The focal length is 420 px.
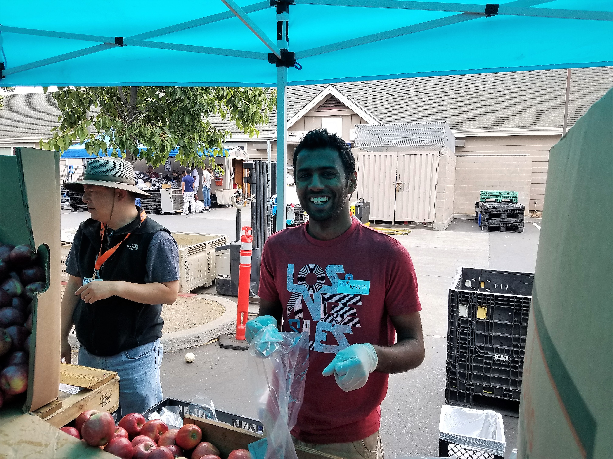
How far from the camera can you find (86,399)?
1.74 metres

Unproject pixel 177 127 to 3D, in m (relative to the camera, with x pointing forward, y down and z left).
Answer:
(6.08, -1.49, 1.88)

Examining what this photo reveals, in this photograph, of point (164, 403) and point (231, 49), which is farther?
point (231, 49)

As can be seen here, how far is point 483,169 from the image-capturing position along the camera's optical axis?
18.8 metres

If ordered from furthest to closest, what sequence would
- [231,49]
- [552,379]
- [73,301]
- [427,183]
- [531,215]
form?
1. [531,215]
2. [427,183]
3. [231,49]
4. [73,301]
5. [552,379]

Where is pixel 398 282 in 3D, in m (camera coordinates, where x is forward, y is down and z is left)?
(1.70, 0.22, -0.37)

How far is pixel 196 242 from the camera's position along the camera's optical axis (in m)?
7.75

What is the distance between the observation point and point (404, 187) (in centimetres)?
1585

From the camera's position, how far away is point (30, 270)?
1.39 metres

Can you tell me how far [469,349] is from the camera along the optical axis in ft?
12.9

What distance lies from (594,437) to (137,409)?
265 cm

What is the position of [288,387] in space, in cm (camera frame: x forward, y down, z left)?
(151, 57, 6)

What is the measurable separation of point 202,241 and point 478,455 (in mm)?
5883

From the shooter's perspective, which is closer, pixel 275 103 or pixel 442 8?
pixel 442 8

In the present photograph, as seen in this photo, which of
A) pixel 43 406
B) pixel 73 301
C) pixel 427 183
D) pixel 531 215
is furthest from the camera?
pixel 531 215

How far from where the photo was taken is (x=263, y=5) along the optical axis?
3117 millimetres

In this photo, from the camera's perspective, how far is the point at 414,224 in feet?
55.5

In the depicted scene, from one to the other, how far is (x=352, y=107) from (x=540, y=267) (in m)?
21.4

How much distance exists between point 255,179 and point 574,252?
603cm

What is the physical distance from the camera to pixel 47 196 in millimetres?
1432

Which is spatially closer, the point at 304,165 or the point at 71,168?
the point at 304,165

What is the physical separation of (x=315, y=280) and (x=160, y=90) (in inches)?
222

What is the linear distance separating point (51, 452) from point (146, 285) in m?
1.18
